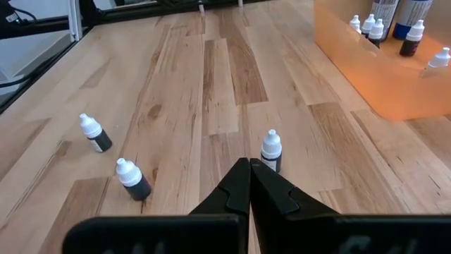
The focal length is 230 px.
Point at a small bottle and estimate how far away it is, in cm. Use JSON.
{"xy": [94, 132], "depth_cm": 24.9}
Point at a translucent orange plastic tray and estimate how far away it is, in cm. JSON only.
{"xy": [404, 90], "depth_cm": 22.5}
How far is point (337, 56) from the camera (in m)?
0.33
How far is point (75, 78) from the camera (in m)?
0.41
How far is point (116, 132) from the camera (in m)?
0.29
